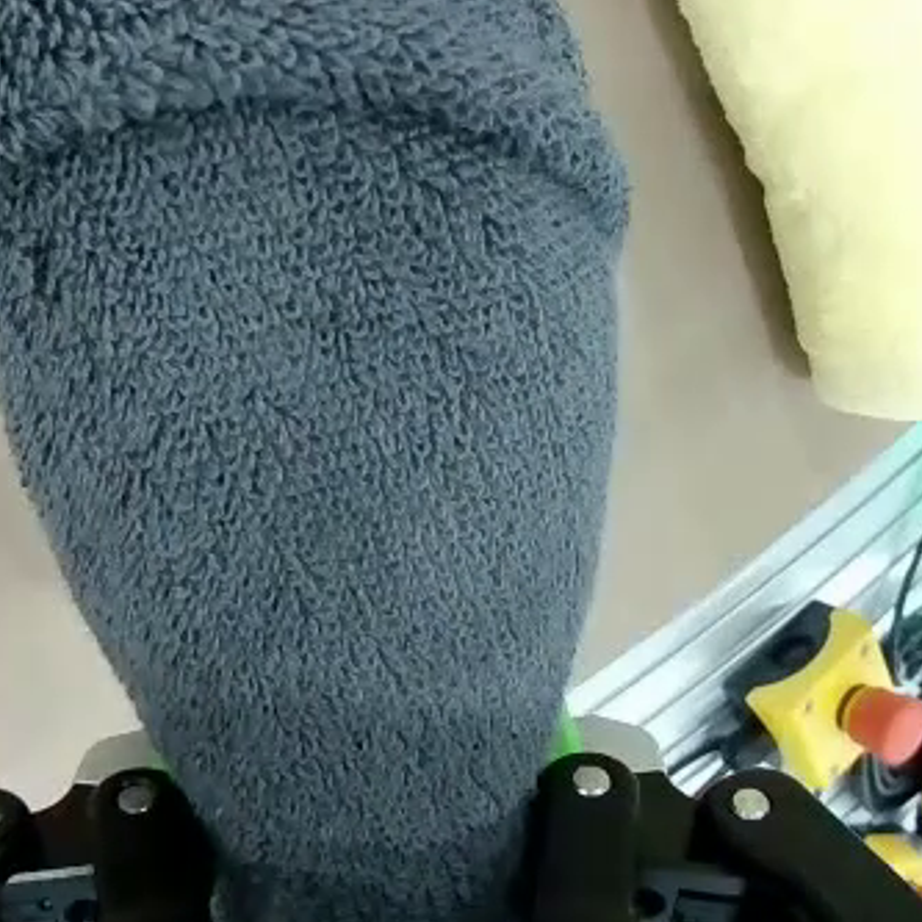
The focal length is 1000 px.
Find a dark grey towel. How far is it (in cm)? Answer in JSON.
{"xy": [242, 134], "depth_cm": 7.8}
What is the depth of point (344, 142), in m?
0.079
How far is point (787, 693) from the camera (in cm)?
50.4
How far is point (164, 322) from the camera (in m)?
0.081
